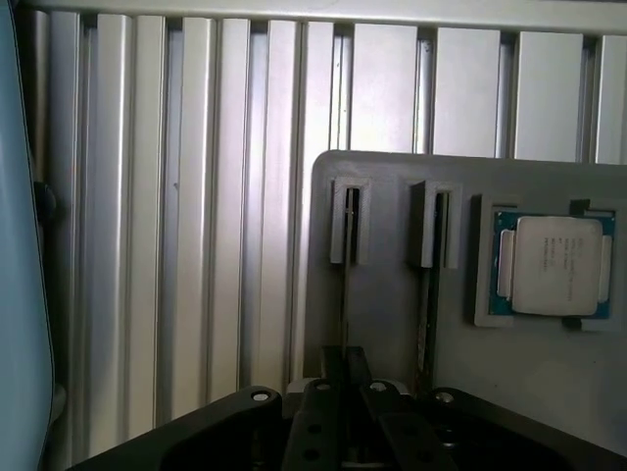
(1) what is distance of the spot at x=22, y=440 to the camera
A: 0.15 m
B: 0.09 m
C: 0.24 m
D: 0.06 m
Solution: A
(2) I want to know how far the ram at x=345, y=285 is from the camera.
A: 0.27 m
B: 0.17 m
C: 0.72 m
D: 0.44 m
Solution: B
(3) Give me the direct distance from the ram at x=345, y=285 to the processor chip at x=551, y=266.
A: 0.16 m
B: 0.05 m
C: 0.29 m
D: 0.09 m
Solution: D
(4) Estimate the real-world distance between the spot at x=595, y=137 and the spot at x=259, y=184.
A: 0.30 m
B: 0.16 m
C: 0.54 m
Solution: B
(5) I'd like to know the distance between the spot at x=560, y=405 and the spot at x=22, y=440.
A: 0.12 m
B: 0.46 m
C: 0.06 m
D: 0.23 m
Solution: D
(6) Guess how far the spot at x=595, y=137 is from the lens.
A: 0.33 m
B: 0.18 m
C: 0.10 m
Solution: B
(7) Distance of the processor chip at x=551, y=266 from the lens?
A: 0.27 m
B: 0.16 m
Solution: B
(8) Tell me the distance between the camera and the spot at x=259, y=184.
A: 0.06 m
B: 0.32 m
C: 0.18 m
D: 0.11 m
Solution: C
